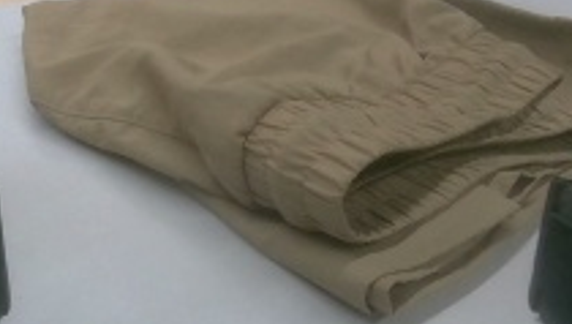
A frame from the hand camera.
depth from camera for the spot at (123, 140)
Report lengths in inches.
9.6 in.
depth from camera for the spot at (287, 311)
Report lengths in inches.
7.6 in.
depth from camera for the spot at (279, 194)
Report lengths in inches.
7.8 in.
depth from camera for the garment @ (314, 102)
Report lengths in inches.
9.0 in.
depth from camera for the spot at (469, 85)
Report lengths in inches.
11.2 in.
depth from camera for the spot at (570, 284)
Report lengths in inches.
3.5 in.
